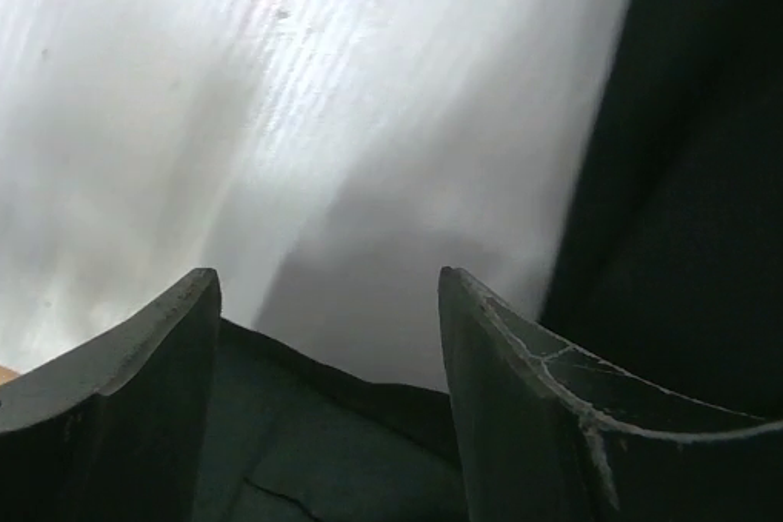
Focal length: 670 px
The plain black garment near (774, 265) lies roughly eleven centimetres from the fingertips.
